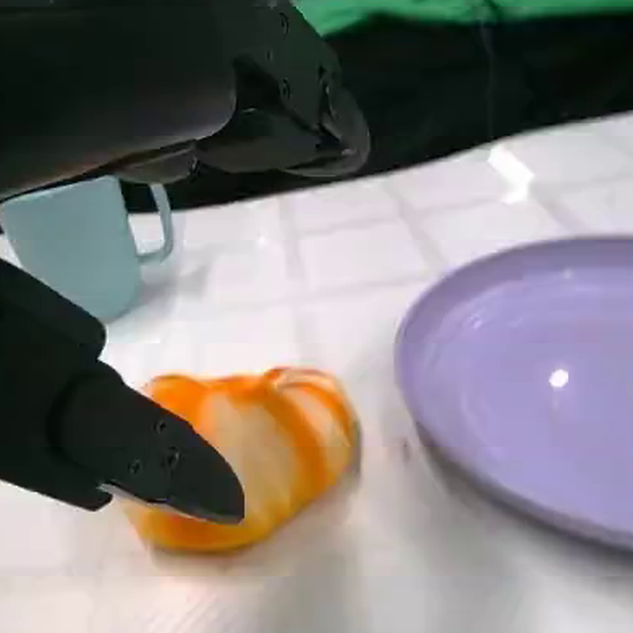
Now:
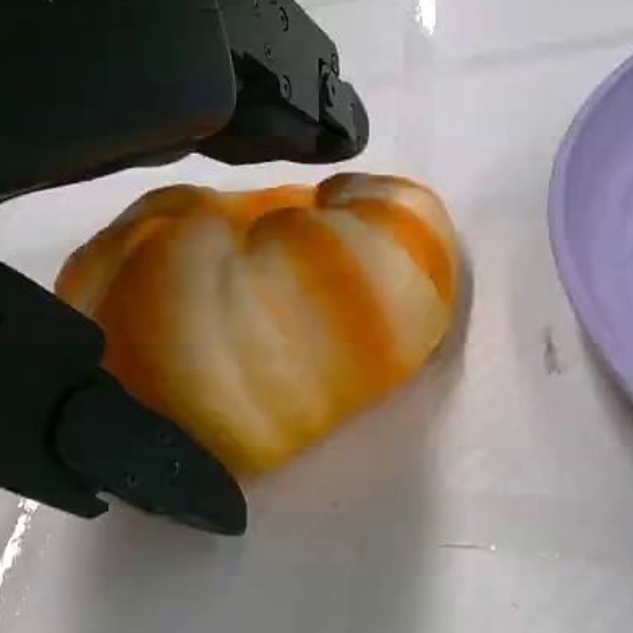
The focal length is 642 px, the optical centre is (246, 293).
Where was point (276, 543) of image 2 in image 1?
[277, 570]
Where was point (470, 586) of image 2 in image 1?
[388, 568]
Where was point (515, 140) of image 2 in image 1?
[366, 339]
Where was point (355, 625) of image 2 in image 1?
[333, 599]
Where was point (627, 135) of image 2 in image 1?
[426, 335]
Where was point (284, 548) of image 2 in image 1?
[282, 571]
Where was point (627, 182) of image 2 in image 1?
[430, 359]
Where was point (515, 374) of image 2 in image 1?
[390, 464]
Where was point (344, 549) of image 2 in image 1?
[317, 565]
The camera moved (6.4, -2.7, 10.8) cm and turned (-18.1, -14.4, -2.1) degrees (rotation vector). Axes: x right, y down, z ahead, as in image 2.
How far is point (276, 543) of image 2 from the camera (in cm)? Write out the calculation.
In image 1: (277, 570)
Lens distortion: small
With the camera's turn undone = (277, 570) rotated by (18.1, 14.4, 2.1) degrees = (430, 361)
Shift in y = 361 − 543 = -182 px
Pixels from centre = 361 − 293 = 68 px
Depth = (focal length × move down − pixels from centre × move ahead) ÷ shift = (642 × (-2.7) − 68 × 10.8) ÷ (-182) = (-1733.4 − 734.4) ÷ (-182) = -2467.8 ÷ (-182) = 13.6 cm
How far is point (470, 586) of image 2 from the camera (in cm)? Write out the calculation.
In image 1: (388, 568)
Lens distortion: small
With the camera's turn undone = (388, 568) rotated by (18.1, 14.4, 2.1) degrees = (545, 370)
Shift in y = 370 − 586 = -216 px
Pixels from centre = 370 − 293 = 77 px
Depth = (focal length × move down − pixels from centre × move ahead) ÷ shift = (642 × (-2.7) − 77 × 10.8) ÷ (-216) = (-1733.4 − 831.6) ÷ (-216) = -2565 ÷ (-216) = 11.9 cm
